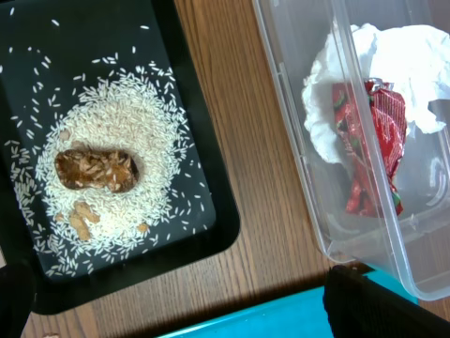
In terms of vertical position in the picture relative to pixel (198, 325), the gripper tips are further up.
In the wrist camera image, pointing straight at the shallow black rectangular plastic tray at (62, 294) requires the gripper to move down.
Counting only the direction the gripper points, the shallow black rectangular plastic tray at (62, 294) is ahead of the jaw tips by 12.0 centimeters.
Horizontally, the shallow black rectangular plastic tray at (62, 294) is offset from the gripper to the left.
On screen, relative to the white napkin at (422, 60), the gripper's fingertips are lower.
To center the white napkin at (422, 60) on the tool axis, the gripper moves 23.8 centimeters to the right and 3.8 centimeters up.
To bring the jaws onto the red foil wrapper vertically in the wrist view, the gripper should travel 1.0 centimeters up.
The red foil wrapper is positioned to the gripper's right.
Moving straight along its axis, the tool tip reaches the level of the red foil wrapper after 18.9 centimeters.
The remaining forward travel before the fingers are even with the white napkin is 24.4 centimeters.
